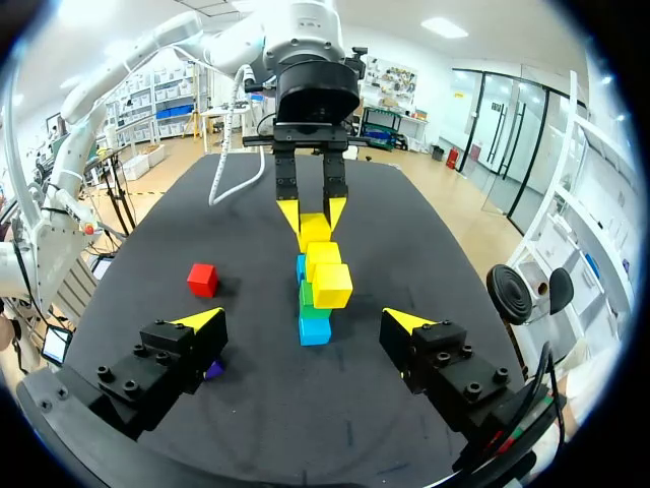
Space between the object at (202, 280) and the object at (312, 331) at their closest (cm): 11.7 centimeters
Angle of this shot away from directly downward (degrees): 49°
